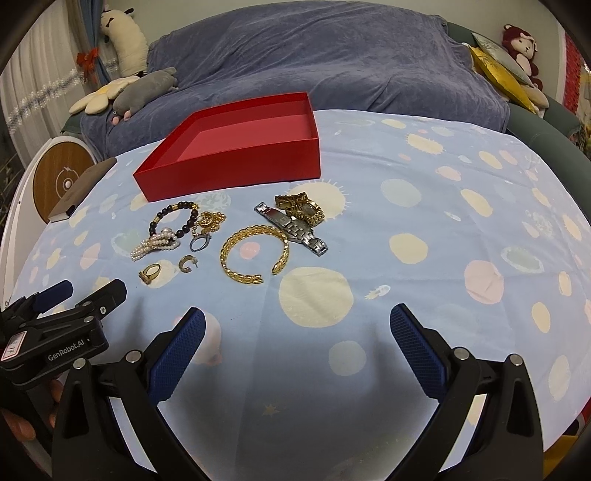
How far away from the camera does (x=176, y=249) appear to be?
8.14 inches

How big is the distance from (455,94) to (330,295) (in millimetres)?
1062

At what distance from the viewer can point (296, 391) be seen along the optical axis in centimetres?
11.8

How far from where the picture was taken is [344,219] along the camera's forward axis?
0.686 ft

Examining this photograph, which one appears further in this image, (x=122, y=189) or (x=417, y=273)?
(x=122, y=189)

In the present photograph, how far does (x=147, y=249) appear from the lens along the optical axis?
20.4cm

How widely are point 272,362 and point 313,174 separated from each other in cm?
19.6

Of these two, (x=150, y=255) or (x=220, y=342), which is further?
(x=150, y=255)

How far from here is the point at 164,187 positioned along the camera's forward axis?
252 millimetres

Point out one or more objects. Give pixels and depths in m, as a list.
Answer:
- gold cuff (255, 255): 0.192 m
- watches (299, 218): 0.211 m

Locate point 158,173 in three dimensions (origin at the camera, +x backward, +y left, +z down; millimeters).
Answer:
(-236, 169, -83)

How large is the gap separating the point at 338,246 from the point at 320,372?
0.338 ft

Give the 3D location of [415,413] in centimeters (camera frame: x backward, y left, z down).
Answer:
(-9.5, -7.4, 10.7)

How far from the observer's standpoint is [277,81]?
0.73 meters

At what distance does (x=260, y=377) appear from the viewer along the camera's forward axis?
0.13 m

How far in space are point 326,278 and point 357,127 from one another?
0.29 m

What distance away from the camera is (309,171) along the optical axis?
0.25 metres

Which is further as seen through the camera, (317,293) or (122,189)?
(122,189)
